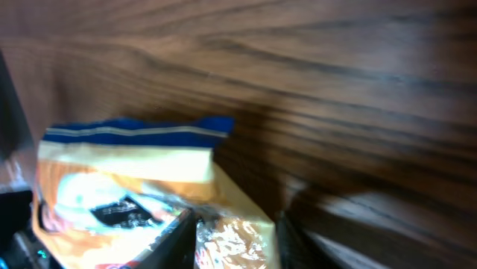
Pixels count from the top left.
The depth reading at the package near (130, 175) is 0.10 m.
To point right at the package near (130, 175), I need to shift 0.05 m to the left and 0.01 m up.
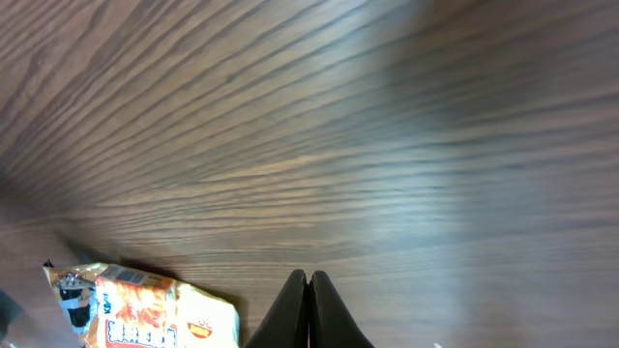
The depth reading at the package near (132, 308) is 0.31 m.
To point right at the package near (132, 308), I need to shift 0.18 m to the left and 0.18 m down.
